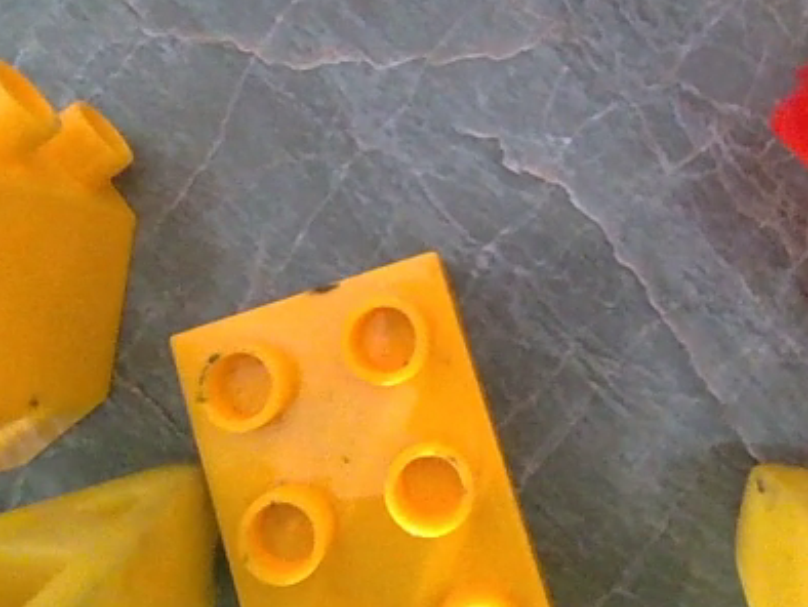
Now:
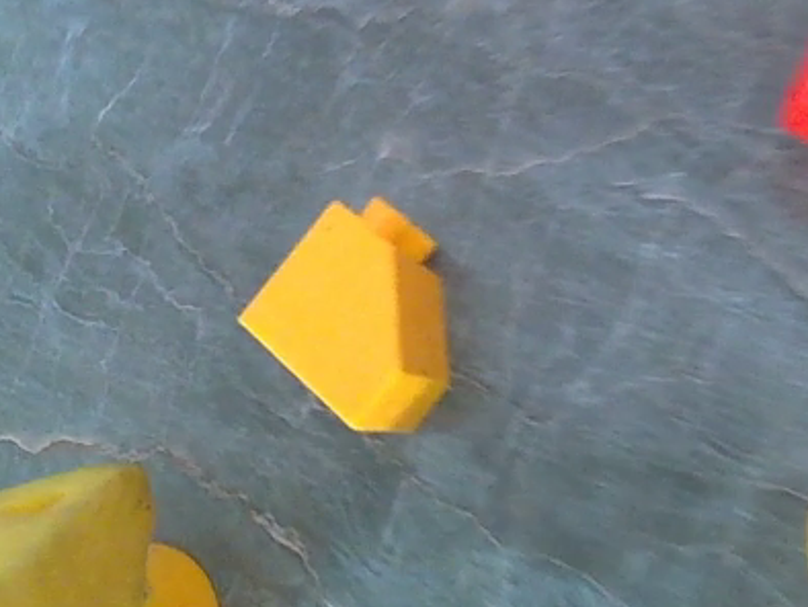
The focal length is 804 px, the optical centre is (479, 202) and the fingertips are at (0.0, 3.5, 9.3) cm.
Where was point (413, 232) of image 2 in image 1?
[86, 132]
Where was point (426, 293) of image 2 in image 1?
[76, 251]
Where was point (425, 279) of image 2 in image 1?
[94, 222]
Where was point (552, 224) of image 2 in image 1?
[341, 170]
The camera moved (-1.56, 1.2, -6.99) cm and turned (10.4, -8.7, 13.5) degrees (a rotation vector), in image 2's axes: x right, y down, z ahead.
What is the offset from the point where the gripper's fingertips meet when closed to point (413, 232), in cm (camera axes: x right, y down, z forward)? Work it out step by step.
Match in image 1: (86, 132)
Lens distortion: small
Without the rotation = (86, 132) rotated by (-10.4, 8.7, -13.5) degrees = (236, 353)
Parallax in x = 236 - 413 = -177 px
Pixels from centre = 236 - 479 = -243 px
Depth = (focal length × move right - pixels from centre × move ahead) / parallax = (804 × (-1.56) - (-243) × (-6.99)) / (-177) = (-1254.24 - 1698.57) / (-177) = -2952.81 / (-177) = 16.7 cm
Right of the camera = (x - centre x) × depth / focal length = (413 - 479) × 16.7 / 804 = -1.4 cm
Down from the camera = (y - centre y) × depth / focal length = (232 - 202) × 16.7 / 804 = 0.6 cm
Offset = (right, down, depth) - fingertips = (-1.4, 0.6, 16.7) - (0.0, 3.5, 9.3) = (-1.4, -2.9, 7.4) cm
Would closing now pinch that exact spot? no
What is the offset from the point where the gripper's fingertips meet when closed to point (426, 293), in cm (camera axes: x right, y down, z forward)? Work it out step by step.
Match in image 1: (76, 251)
Lens distortion: small
Without the rotation = (76, 251) rotated by (-10.4, 8.7, -13.5) degrees = (245, 470)
Parallax in x = 245 - 426 = -181 px
Pixels from centre = 245 - 479 = -234 px
Depth = (focal length × move right - pixels from centre × move ahead) / parallax = (804 × (-1.56) - (-234) × (-6.99)) / (-181) = (-1254.24 - 1635.66) / (-181) = -2889.9 / (-181) = 16.0 cm
Right of the camera = (x - centre x) × depth / focal length = (426 - 479) × 16.0 / 804 = -1.1 cm
Down from the camera = (y - centre y) × depth / focal length = (293 - 202) × 16.0 / 804 = 1.8 cm
Offset = (right, down, depth) - fingertips = (-1.1, 1.8, 16.0) - (0.0, 3.5, 9.3) = (-1.1, -1.7, 6.7) cm
Would closing now pinch that exact spot? no
